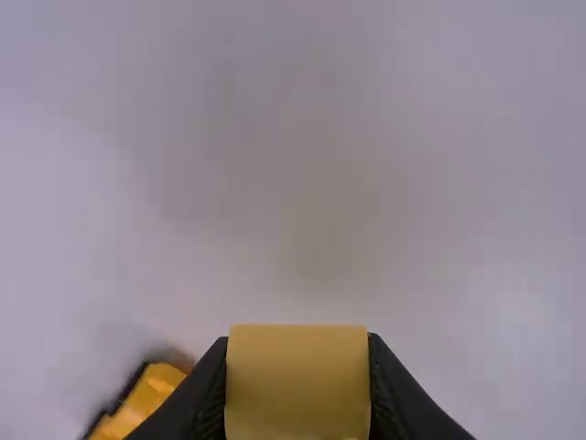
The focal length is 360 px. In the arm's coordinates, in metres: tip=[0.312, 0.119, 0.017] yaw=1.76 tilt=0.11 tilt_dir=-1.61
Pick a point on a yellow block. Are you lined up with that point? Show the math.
Yellow block: at (298, 379)
Spot straight below the gripper: (296, 356)
Offset right in the image ≈ 0.002 m
Offset up in the image ≈ 0.009 m (as if seen from straight overhead; perspective puts the point's pixel below the landing spot)
Image right, in the arm's axes = (cos(yaw), sin(yaw)) = (cos(1.76), sin(1.76)) = (-0.188, 0.982)
Image up, in the arm's axes = (-sin(yaw), cos(yaw)) = (-0.982, -0.188)
Move = offset right · image right + offset up · image up = 0.002 · (-0.188, 0.982) + 0.009 · (-0.982, -0.188) = (-0.009, 0.000) m
New position = tip + move = (0.312, 0.119) + (-0.009, 0.000) = (0.303, 0.119) m
Distance to move = √((-0.009)² + 0.000²) = 0.009 m
Lined up (within 0.02 m)? 0.009 < 0.02, so yes
